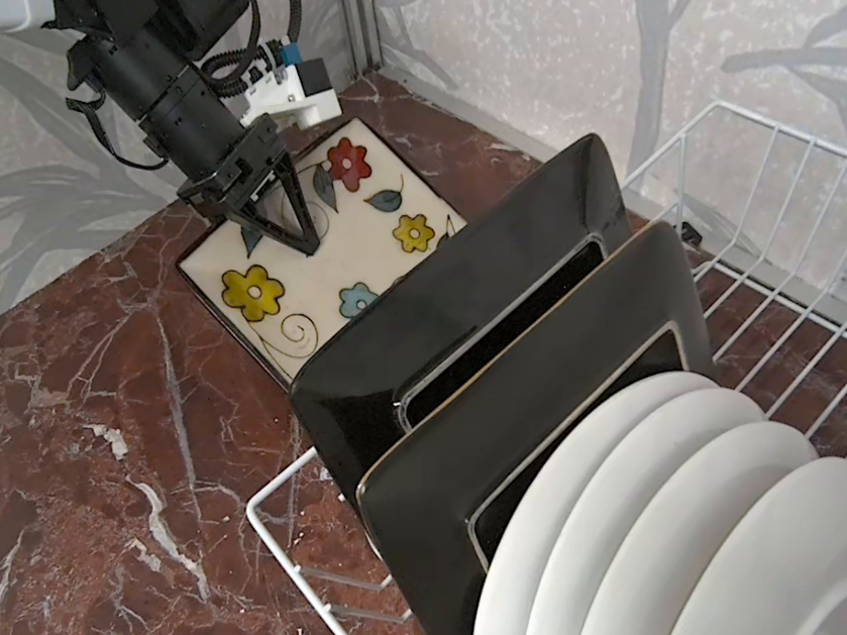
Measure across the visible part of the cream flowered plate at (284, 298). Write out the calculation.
Real span ≈ 21.1 cm
Edge pixels: (228, 326), (406, 165)
Apparent span = sqrt((406 - 228)^2 + (326 - 165)^2) = 240 px
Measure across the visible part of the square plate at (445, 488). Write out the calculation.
Real span ≈ 20.3 cm
Edge pixels: (413, 612), (669, 225)
Apparent span = sqrt((669 - 413)^2 + (612 - 225)^2) = 464 px
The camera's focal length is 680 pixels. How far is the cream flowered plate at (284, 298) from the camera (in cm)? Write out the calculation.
Distance from the camera = focal length * real span / apparent span = 680 * 21.1 / 240 = 59.8 cm
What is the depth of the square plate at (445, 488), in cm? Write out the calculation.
Distance from the camera = focal length * real span / apparent span = 680 * 20.3 / 464 = 29.8 cm
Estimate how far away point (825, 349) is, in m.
0.506
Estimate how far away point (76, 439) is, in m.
0.576
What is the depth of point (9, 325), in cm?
67.1
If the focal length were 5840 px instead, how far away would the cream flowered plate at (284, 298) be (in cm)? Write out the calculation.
Distance from the camera = focal length * real span / apparent span = 5840 * 21.1 / 240 = 513.4 cm
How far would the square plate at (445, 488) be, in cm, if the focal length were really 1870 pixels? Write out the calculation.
Distance from the camera = focal length * real span / apparent span = 1870 * 20.3 / 464 = 81.8 cm
